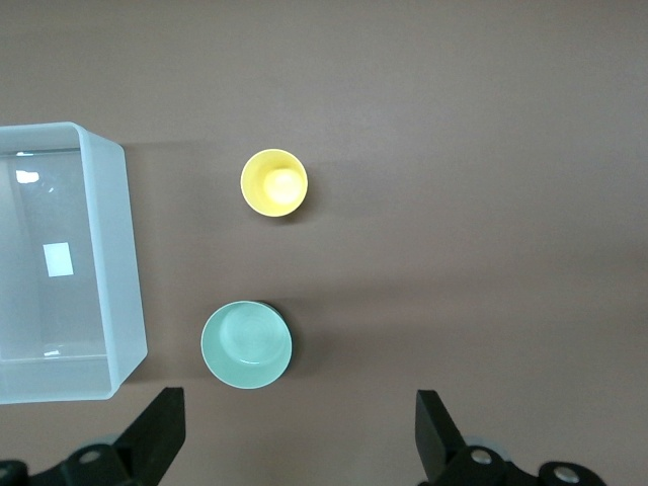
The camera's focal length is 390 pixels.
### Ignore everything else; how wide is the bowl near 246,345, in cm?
12.5cm

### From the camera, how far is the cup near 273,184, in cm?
52.8cm

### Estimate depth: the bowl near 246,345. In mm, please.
567mm

